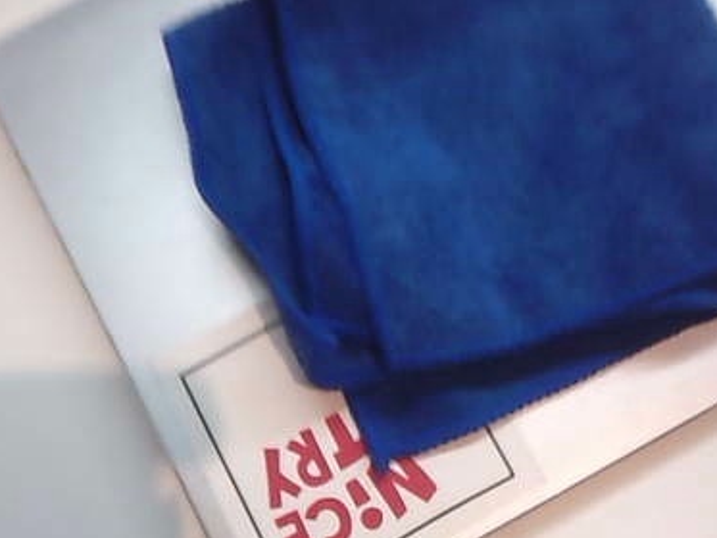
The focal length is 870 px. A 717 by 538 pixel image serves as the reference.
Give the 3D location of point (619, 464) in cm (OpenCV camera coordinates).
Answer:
(8.3, 6.2, 28.1)

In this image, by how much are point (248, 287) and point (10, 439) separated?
0.322ft

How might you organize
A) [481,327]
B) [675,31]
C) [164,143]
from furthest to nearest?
[164,143] > [675,31] > [481,327]

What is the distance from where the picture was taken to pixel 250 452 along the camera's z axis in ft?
0.872

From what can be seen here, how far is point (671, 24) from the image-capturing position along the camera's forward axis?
0.901 feet

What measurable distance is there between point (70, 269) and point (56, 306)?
14 mm

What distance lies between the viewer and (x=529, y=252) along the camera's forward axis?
0.854 feet

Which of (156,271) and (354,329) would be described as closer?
(354,329)

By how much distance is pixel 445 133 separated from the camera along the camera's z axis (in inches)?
10.65

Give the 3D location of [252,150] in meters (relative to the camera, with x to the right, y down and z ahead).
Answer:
(-0.033, -0.036, 0.268)

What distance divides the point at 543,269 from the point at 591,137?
45 millimetres

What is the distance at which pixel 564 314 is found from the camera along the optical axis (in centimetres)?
25.4

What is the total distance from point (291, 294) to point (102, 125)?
0.328 feet

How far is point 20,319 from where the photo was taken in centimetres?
30.2

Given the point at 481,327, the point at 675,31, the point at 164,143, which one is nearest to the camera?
the point at 481,327

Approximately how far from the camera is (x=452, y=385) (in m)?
0.261

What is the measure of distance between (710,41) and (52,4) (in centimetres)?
23.6

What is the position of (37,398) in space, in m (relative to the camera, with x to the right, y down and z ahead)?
(-0.110, 0.045, 0.294)

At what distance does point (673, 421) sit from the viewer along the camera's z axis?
0.874ft

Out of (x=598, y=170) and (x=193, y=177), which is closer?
(x=598, y=170)

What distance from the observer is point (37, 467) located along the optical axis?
0.942 feet

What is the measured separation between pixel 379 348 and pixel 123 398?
9.7 cm
